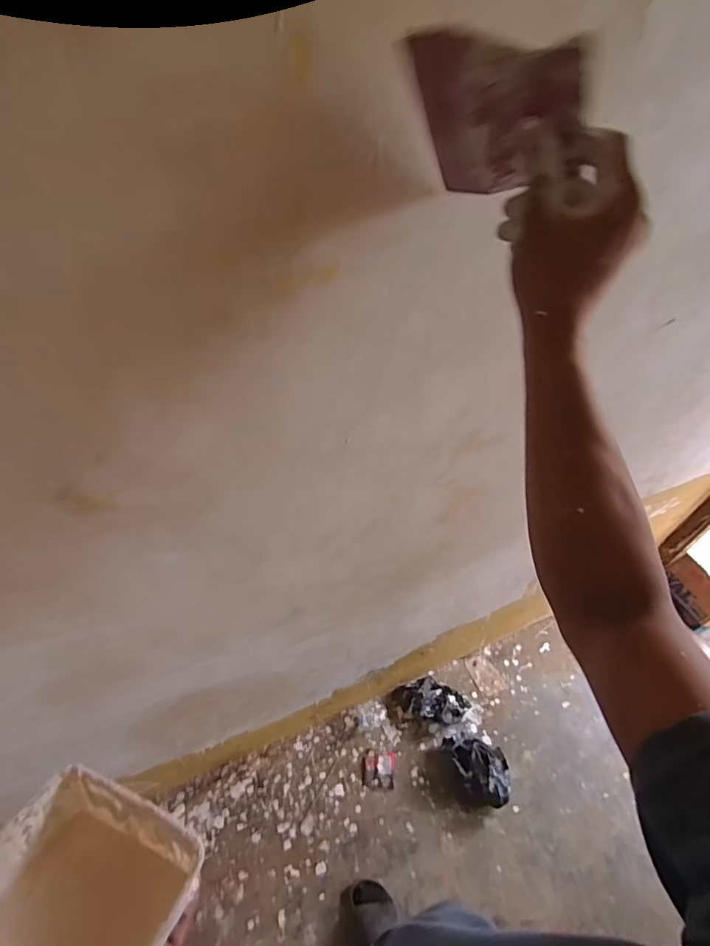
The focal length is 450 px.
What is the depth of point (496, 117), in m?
0.28
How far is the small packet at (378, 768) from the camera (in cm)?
127.3
